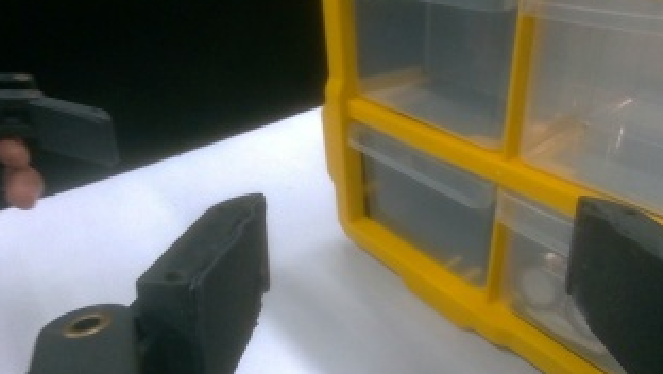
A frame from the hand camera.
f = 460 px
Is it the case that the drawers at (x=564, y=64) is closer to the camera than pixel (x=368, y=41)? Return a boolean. True
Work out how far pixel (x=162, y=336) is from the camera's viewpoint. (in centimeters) 6.9cm.
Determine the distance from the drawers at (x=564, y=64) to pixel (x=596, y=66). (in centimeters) 1.3cm.
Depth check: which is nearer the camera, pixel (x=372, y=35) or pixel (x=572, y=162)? Pixel (x=572, y=162).
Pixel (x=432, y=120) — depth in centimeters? 25.2cm.
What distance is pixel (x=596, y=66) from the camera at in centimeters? 16.9cm.
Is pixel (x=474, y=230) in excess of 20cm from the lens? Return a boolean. True
